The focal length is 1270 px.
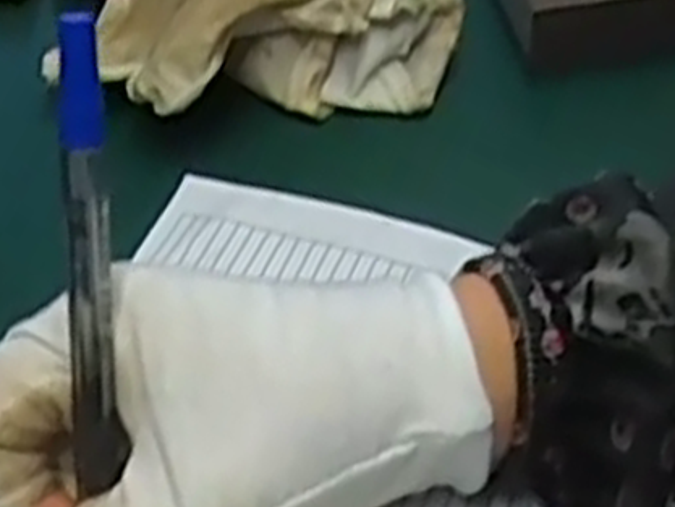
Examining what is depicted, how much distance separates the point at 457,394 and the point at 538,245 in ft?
0.133

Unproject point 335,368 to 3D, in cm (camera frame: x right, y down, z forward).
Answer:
(0.0, 2.3, 25.0)

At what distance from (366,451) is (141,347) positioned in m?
0.049

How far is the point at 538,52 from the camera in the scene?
0.411m

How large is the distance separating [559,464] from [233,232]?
0.135 metres

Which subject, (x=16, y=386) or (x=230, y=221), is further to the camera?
(x=230, y=221)

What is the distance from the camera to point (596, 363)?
10.12 inches

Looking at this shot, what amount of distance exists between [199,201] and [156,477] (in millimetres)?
151

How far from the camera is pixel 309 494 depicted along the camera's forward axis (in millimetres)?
246

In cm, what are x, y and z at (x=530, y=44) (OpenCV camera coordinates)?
(6.2, -6.7, 40.9)

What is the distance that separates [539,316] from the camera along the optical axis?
263 millimetres

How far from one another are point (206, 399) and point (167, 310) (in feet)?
0.071

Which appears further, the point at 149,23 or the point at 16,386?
the point at 149,23

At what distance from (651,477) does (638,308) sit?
0.033 m

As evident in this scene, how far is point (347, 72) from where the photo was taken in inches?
15.95

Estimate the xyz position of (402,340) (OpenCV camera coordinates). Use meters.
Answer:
(0.013, 0.018, 0.258)

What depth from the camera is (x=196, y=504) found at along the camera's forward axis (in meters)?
0.237

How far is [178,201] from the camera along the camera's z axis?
38.1cm

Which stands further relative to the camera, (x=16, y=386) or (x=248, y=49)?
(x=248, y=49)

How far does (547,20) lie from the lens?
0.403m

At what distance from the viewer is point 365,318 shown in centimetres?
26.0
